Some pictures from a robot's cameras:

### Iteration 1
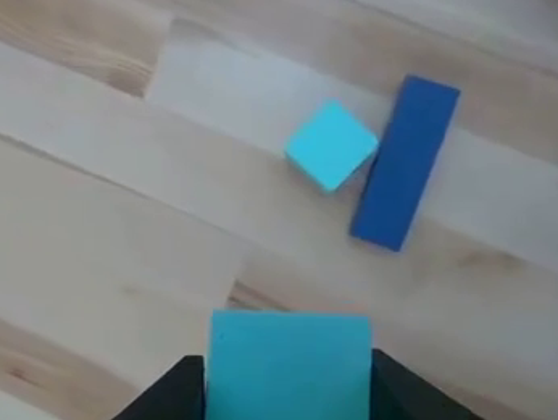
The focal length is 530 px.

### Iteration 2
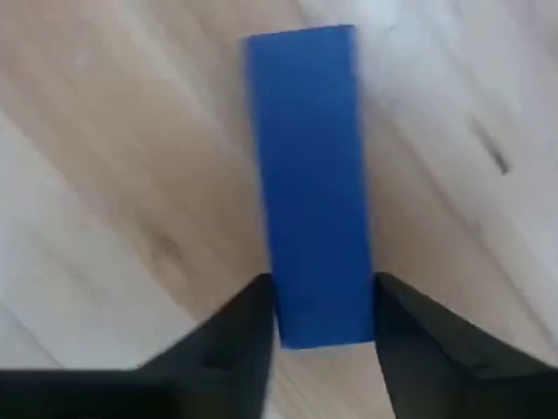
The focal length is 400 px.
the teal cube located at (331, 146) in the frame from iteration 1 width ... 0.03 m
